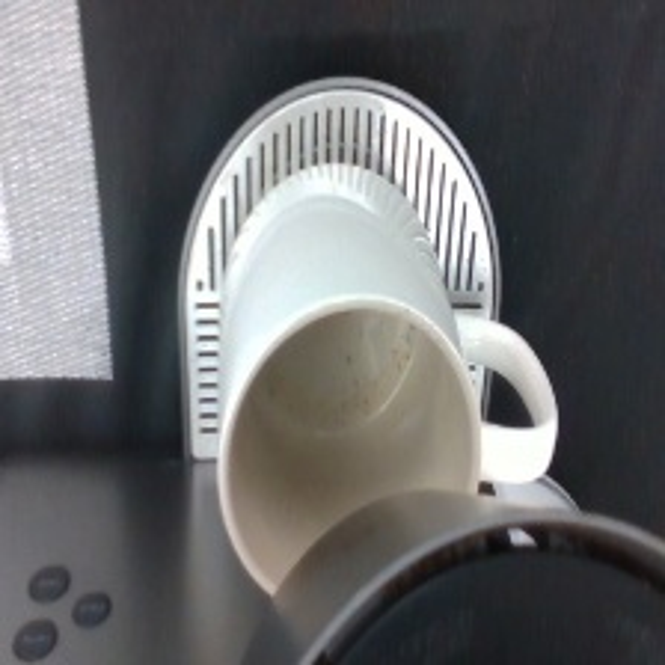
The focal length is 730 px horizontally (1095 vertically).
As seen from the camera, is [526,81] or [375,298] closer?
[375,298]

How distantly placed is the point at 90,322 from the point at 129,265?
0.092 feet

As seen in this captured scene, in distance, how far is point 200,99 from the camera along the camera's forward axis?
12.84 inches

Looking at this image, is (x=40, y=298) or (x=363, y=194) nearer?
(x=363, y=194)

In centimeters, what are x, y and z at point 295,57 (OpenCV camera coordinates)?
(-2.1, -8.2, 32.4)

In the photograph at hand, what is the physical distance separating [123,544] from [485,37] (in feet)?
0.722

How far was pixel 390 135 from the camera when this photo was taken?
31.5 cm

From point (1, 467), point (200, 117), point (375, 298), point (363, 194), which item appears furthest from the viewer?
point (1, 467)

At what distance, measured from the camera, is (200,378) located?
0.347 metres

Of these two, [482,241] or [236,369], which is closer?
[236,369]

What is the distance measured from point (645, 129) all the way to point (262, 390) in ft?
0.653

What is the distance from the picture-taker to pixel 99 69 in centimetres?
31.9

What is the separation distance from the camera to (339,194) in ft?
0.994

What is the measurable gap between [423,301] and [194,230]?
117mm

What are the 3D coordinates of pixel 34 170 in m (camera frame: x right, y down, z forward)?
(-0.138, -0.049, 0.330)

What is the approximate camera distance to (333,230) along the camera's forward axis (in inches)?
11.09

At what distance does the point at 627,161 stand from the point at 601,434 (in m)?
0.103

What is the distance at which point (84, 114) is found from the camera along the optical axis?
1.064 feet

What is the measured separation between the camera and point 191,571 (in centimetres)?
31.1

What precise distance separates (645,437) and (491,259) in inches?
5.17

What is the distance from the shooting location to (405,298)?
24.9 cm

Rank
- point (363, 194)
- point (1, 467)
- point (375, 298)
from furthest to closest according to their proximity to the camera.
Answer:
point (1, 467) → point (363, 194) → point (375, 298)

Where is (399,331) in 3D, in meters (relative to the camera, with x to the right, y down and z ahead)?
(0.026, -0.001, 0.337)
